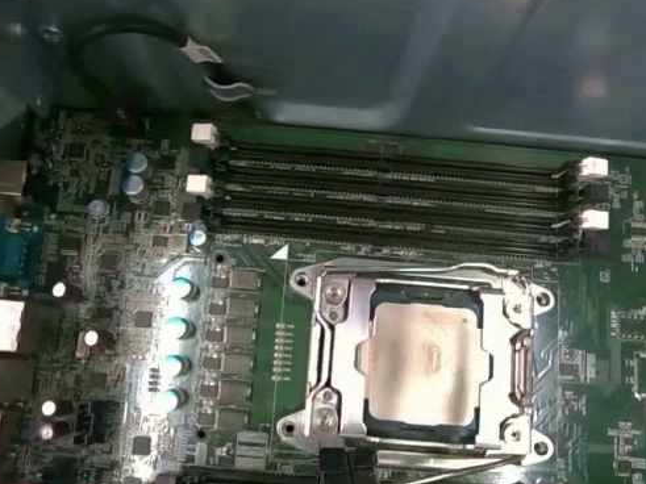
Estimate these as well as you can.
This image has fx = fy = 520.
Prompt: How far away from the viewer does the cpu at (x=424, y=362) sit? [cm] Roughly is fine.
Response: 19cm.

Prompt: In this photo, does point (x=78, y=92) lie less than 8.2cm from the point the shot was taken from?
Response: No.

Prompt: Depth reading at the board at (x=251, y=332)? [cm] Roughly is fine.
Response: 19cm.

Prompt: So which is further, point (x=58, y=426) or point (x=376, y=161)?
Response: Point (x=376, y=161).

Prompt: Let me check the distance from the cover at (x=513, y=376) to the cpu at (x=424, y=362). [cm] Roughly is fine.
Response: 3cm.

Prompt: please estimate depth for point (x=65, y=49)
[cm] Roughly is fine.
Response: 17cm.

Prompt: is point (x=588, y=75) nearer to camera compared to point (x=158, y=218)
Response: Yes.

